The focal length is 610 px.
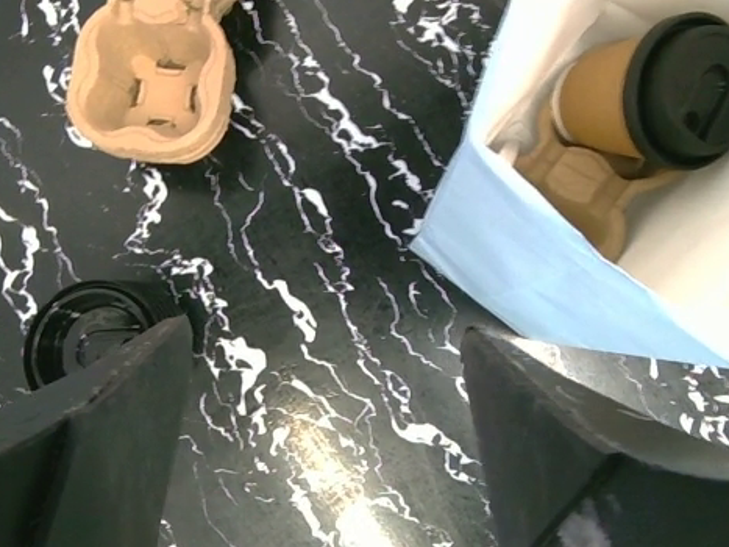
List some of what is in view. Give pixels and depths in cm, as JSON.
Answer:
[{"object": "tan pulp carrier", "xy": [586, 183], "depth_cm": 41.1}, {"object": "bag", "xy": [572, 269], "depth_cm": 22.1}, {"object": "takeout coffee", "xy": [687, 89], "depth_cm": 34.1}]

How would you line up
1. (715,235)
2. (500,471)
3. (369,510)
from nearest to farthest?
1. (500,471)
2. (715,235)
3. (369,510)

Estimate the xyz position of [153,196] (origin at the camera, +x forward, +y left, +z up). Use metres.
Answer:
(0.464, 0.164, 0.060)

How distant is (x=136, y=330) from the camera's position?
0.39 metres

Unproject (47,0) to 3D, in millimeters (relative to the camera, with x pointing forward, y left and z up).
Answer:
(476, 259, 222)

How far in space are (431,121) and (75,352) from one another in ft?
1.00

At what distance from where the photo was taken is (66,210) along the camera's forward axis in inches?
18.27

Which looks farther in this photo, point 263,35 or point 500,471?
point 263,35

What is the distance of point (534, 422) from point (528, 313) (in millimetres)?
247

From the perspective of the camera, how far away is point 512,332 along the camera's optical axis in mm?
456

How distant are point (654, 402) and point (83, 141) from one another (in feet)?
1.56

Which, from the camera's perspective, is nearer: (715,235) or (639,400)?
(715,235)

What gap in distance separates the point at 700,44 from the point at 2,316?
1.664ft

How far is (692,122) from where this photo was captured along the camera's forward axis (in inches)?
13.76

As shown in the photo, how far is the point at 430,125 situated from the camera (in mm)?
467

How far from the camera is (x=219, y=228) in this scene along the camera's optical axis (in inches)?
18.20

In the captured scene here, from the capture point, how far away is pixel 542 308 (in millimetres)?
301

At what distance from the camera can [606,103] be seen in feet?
1.20
